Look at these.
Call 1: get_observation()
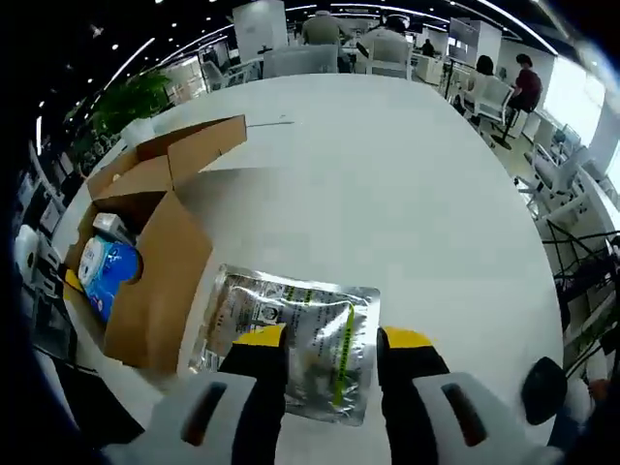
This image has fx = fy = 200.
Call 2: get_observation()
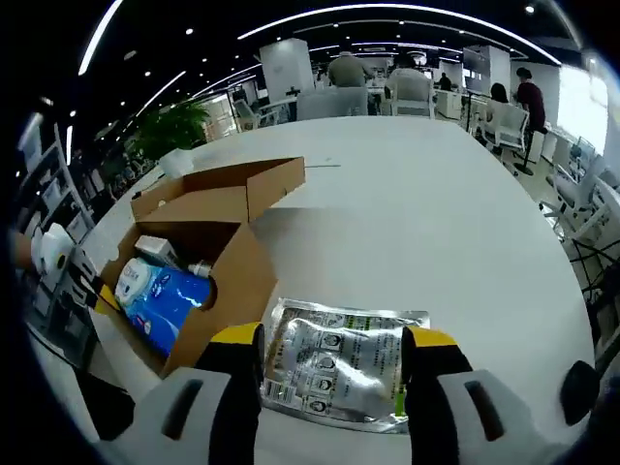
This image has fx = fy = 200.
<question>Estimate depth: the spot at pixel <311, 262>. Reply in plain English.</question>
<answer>Its depth is about 9.9 inches.</answer>
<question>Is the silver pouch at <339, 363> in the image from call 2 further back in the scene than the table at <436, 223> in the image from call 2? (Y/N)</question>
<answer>N</answer>
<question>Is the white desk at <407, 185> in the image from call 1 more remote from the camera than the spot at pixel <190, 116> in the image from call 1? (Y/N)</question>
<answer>N</answer>
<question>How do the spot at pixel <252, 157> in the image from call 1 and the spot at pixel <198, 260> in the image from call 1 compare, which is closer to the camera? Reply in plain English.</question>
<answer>It looks like the spot at pixel <198, 260> in the image from call 1 is nearer.</answer>
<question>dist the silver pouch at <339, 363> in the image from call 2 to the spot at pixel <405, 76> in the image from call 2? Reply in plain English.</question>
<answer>Roughly 97.7 inches.</answer>
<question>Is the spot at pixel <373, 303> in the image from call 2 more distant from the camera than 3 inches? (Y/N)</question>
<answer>Y</answer>
